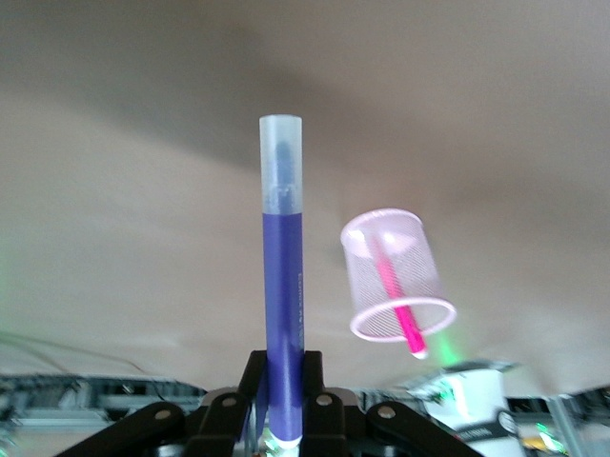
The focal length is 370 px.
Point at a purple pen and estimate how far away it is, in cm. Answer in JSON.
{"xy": [283, 314], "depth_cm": 14.4}
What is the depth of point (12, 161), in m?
0.264
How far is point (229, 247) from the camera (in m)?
0.373
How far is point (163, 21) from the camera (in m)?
0.199
